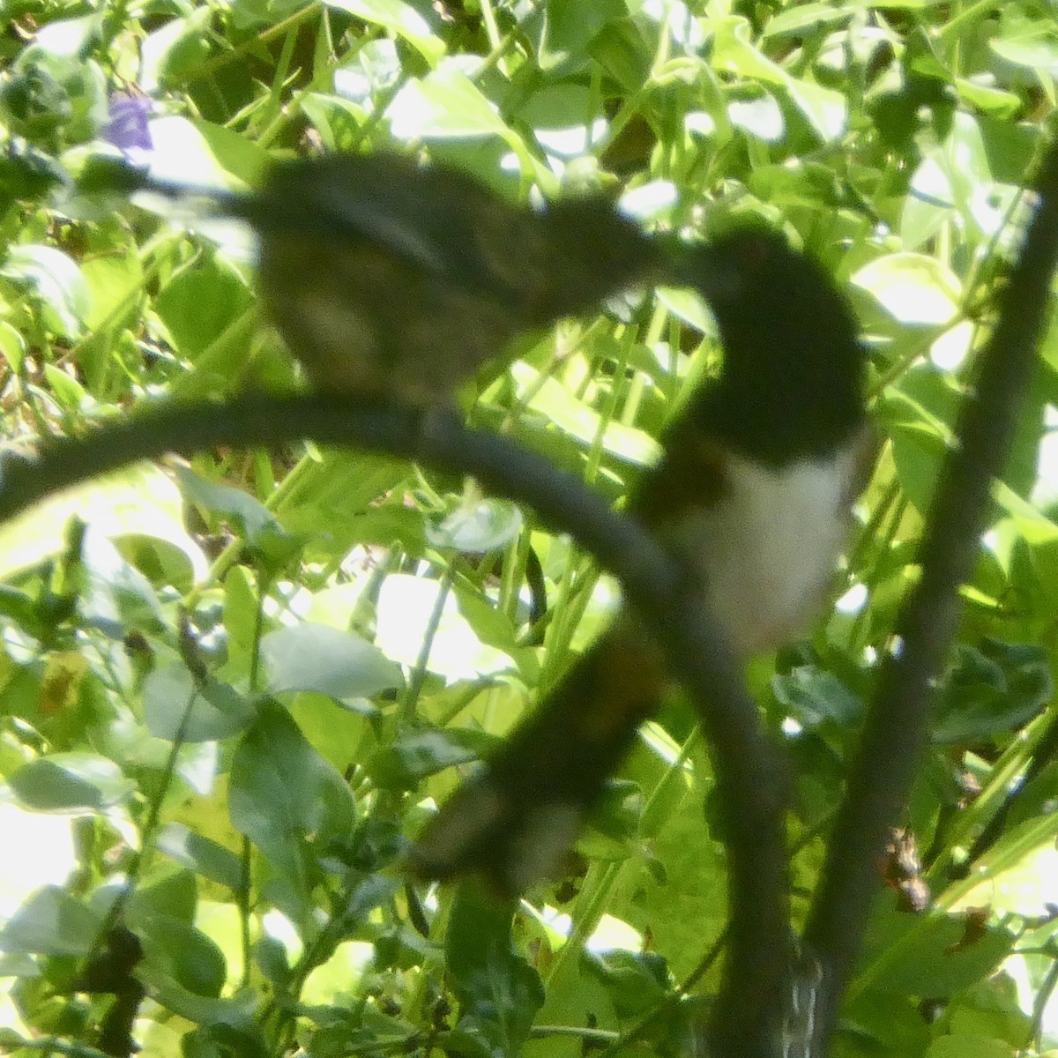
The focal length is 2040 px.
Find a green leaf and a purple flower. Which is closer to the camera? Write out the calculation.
Green leaf: at (287, 803), depth ≈ 51.1 cm
Purple flower: at (129, 123), depth ≈ 62.3 cm
Comparison: 51.1 < 62.3
Answer: green leaf
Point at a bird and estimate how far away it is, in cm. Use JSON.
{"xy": [715, 524], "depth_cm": 59.7}
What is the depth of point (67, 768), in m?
0.501
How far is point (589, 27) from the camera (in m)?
0.633
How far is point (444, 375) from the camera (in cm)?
45.0
